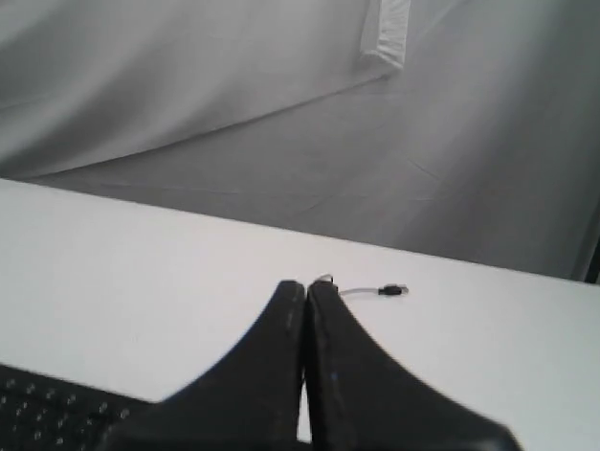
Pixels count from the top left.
1. What's the depth of the spot at x=110, y=247 in this frame (centimeters)? Return JSON.
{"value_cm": 65.5}
2. How far away does the spot at x=273, y=124 sit from the point where this was shot (centimeters)? Return JSON.
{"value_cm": 111.5}
3. How far is the spot at x=522, y=402 from where the picture was taken (centimeters)? Return JSON.
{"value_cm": 45.9}
4. Depth-wise, the spot at x=391, y=191 or the spot at x=304, y=302: which comes first? Return JSON.
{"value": "spot at x=304, y=302"}
5. What's the camera's distance to the spot at x=420, y=137 (centimeters)? Return JSON.
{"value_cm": 105.4}
